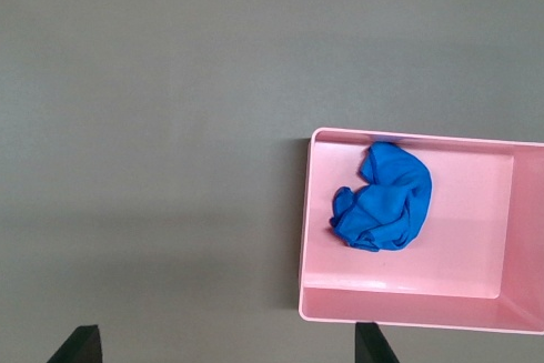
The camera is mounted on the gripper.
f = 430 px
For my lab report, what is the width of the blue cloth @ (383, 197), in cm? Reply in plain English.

The span of the blue cloth @ (383, 197) from edge to edge is 9.8 centimetres.

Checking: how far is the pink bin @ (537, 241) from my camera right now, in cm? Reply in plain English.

The pink bin @ (537, 241) has a depth from the camera of 57.3 centimetres.

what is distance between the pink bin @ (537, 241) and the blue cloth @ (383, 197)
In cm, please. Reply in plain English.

The Euclidean distance from the pink bin @ (537, 241) to the blue cloth @ (383, 197) measures 21.3 centimetres.

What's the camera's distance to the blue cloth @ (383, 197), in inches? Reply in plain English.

The distance between the lens and the blue cloth @ (383, 197) is 23.3 inches.

